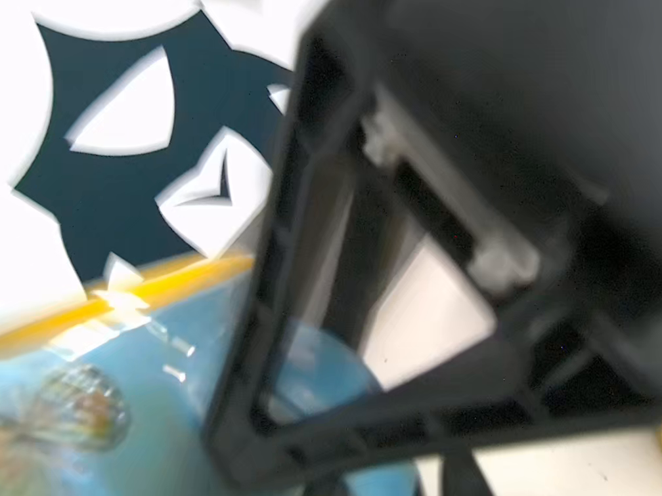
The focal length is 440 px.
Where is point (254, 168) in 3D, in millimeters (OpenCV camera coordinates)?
(-89, -93, 553)

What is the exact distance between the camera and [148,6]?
426 millimetres

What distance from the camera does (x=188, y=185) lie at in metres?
0.516

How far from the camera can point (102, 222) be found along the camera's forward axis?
48.1 centimetres

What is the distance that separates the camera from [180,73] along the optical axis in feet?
1.530

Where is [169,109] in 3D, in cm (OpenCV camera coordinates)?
(-16.3, -13.6, 47.4)

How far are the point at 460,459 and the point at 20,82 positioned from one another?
45.8cm

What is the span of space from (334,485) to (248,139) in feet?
1.607

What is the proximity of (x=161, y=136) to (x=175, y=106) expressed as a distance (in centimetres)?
3.3

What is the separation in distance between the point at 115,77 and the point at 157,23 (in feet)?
0.205

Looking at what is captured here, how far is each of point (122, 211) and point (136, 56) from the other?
14.6 cm

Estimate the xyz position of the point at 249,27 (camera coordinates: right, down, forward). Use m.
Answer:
(-0.086, -0.228, 0.485)

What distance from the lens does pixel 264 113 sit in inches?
21.05

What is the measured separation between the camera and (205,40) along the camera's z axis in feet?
1.528

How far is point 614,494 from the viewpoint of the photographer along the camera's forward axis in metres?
0.243

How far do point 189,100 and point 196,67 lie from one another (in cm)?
3.2

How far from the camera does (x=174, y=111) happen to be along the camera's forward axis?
477 mm

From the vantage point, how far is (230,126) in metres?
0.517
